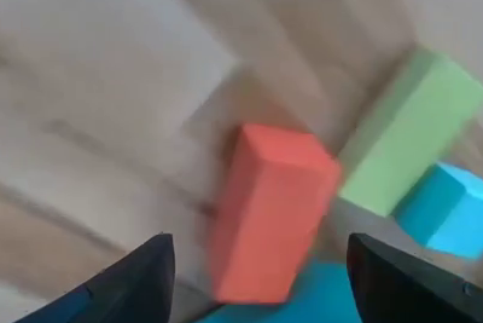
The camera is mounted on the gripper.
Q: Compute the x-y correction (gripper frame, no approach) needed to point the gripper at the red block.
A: 0.3 cm to the right, 0.0 cm up
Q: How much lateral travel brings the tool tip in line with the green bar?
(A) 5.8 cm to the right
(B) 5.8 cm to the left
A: (A) 5.8 cm to the right
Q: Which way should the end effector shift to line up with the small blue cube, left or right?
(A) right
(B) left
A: (A) right
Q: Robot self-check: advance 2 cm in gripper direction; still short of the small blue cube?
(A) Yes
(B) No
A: (A) Yes
